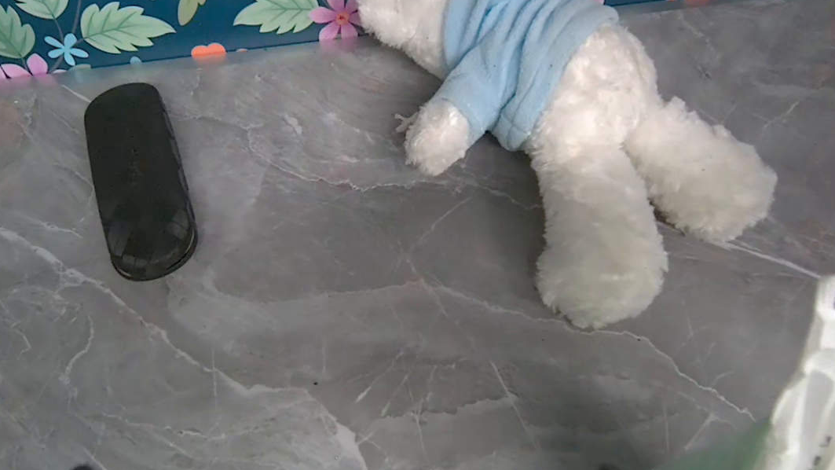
* **object width the black oblong case (centimeters):** 6.0
* **the black oblong case depth (from camera) (centimeters):** 38.9
* **the blue shirt z distance from camera (centimeters):** 34.6
* **measured depth of the white plush bear (centimeters):** 32.9
